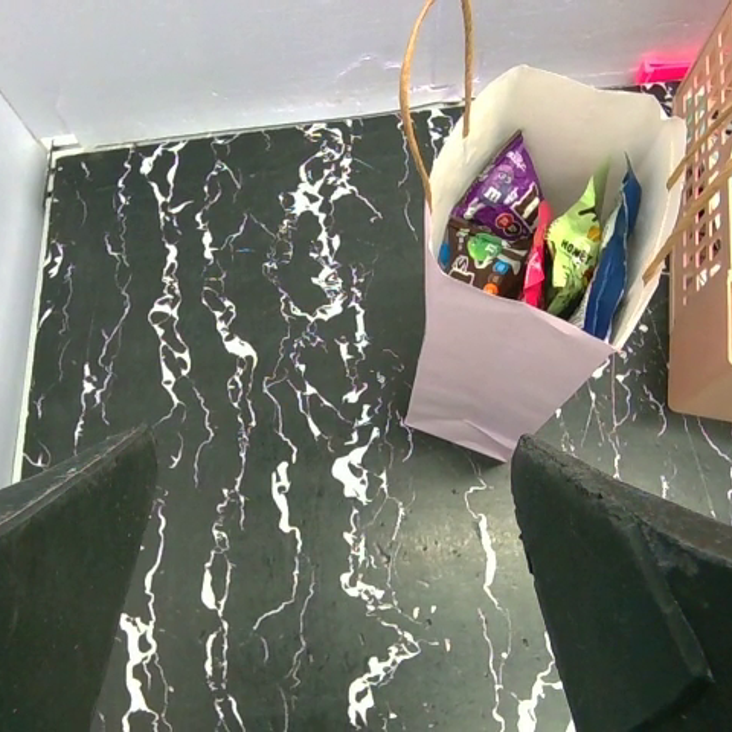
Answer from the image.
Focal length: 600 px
How far would my fingertips travel in a straight line to get to the purple packet at column 499, row 202 (mm)? Answer in JSON.

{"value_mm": 265}

Estimate how far the paper bag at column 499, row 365 sits to the left or right of the gripper tips. Use mm. Answer in JSON. Use signs: + is right.

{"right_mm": 85}

How far does the hand have to reach forward to get level with the paper bag (mm)? Answer in JSON.

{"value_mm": 123}

How far forward, along the gripper's axis, is the green packet at column 574, row 243 from the tips of the jaws (mm)? Answer in JSON.

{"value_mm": 197}

